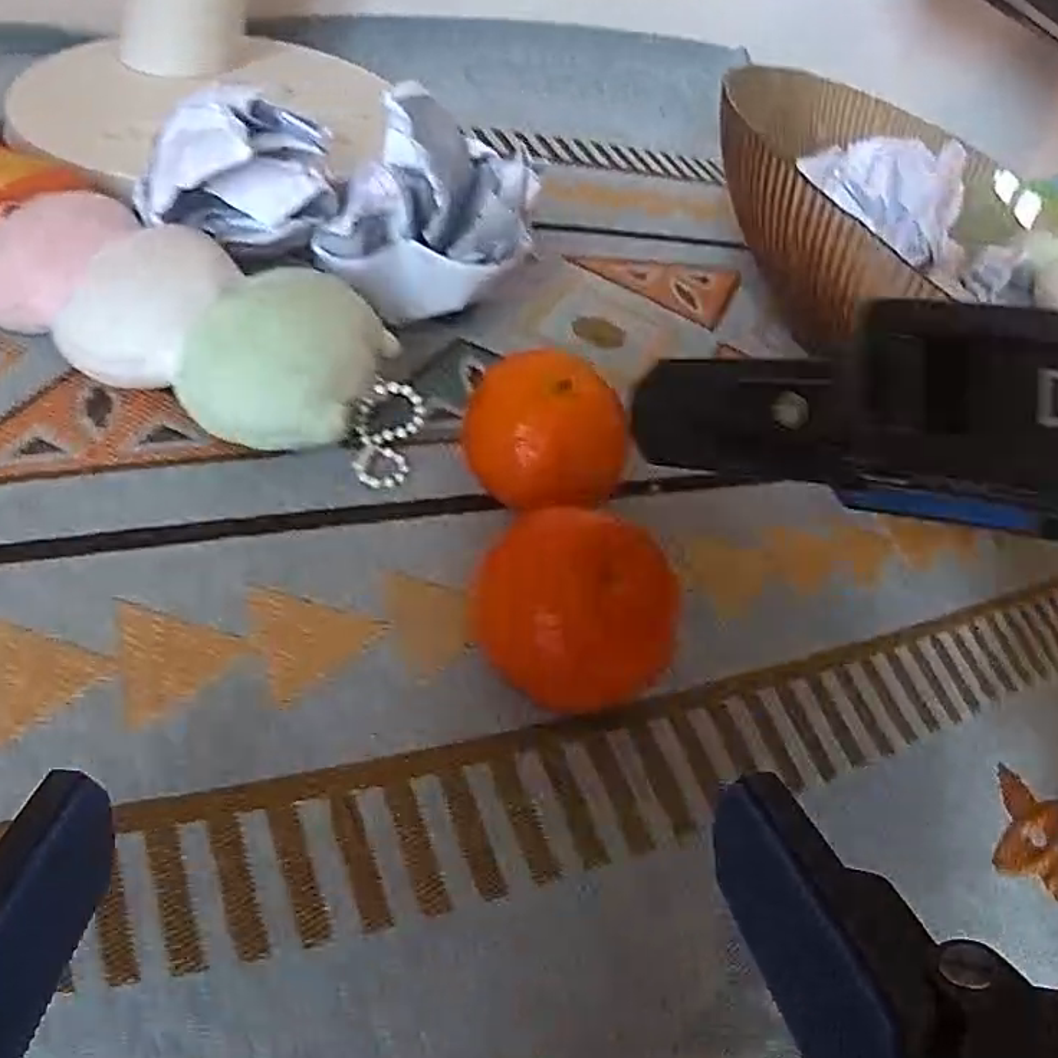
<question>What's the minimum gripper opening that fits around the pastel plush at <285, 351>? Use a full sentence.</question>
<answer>The pastel plush at <285, 351> is roughly 3.8 centimetres across.</answer>
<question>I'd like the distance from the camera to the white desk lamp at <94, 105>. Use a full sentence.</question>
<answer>The white desk lamp at <94, 105> lies at roughly 27.1 centimetres from the camera.</answer>
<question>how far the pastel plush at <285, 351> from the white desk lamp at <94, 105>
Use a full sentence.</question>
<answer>As the crow flies, the pastel plush at <285, 351> to the white desk lamp at <94, 105> is 16.6 centimetres.</answer>
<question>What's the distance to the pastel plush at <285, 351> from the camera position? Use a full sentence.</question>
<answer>Relative to the camera, the pastel plush at <285, 351> sits at a depth of 18.3 centimetres.</answer>
